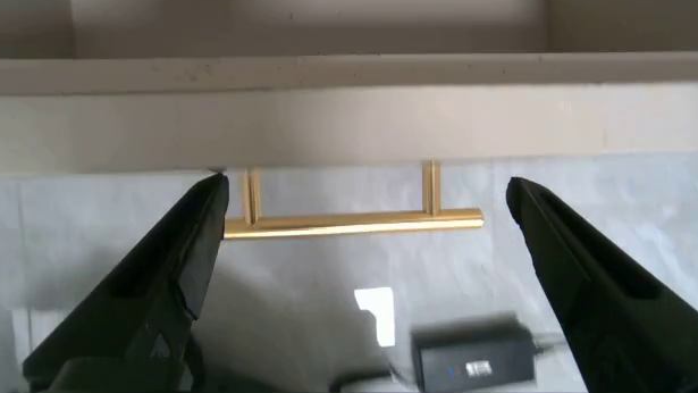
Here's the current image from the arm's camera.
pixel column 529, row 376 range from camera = 0.631 metres
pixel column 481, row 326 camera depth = 0.638 metres
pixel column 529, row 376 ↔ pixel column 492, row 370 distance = 0.069 metres
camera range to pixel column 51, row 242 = 0.650 metres
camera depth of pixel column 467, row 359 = 0.612 metres
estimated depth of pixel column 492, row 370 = 0.624 metres
